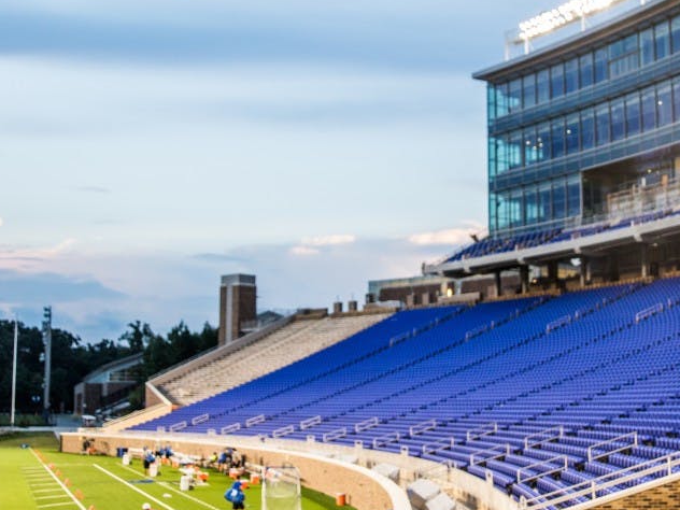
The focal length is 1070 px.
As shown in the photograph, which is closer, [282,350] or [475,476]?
[475,476]

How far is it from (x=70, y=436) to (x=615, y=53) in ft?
101

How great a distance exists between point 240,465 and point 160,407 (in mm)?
20107

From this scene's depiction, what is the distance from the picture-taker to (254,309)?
2713 inches

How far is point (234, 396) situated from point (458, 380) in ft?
55.2

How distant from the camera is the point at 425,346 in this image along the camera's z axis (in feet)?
155

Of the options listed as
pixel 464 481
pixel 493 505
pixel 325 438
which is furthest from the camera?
pixel 325 438

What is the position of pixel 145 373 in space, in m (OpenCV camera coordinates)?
(-13.71, 8.43, 76.86)

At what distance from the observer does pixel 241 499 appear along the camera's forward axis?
24.1 meters

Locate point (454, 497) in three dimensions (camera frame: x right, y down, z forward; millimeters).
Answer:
(2529, 5362, 23466)

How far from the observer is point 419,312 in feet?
183

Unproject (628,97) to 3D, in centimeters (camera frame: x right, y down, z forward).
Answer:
(1259, -688, 4597)

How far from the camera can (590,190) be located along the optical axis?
48.4 metres

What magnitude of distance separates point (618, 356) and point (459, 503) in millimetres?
11013

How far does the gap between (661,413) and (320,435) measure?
17.0 m

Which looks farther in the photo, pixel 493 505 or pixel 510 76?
pixel 510 76

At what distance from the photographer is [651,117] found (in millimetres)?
44505

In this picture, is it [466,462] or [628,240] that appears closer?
[466,462]

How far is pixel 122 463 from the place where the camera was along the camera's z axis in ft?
136

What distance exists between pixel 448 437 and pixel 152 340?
51526 mm

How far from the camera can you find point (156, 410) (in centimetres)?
5477

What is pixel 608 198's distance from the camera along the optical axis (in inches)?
1876

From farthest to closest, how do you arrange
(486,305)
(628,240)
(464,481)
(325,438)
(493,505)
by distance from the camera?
(486,305) > (628,240) > (325,438) > (464,481) > (493,505)
